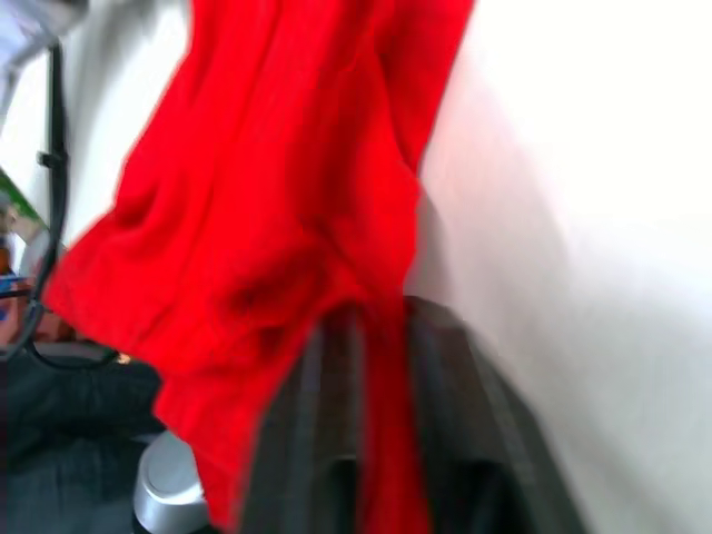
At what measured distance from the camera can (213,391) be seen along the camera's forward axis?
0.408 ft

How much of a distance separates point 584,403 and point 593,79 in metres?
0.068

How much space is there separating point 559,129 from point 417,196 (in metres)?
0.034

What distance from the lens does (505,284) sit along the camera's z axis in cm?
9.9

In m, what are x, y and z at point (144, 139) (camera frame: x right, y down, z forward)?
(-0.079, -0.047, 0.160)

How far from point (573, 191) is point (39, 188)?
0.349 m

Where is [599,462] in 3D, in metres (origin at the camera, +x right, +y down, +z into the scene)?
(0.049, 0.040, 0.086)

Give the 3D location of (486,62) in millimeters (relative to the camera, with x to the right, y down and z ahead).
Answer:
(32, -50, 106)

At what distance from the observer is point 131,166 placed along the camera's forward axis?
0.160 m

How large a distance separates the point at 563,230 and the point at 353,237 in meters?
0.046

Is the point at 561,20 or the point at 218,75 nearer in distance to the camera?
the point at 561,20

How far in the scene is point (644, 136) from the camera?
0.281 ft

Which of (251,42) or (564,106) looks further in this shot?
(251,42)

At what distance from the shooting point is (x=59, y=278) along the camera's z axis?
0.560 feet

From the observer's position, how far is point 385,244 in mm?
100

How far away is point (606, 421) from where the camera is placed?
86 mm

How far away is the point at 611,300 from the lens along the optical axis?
87mm

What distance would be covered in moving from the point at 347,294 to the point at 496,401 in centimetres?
4.3

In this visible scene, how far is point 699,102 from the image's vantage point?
0.265 feet

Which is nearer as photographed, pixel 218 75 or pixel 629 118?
pixel 629 118
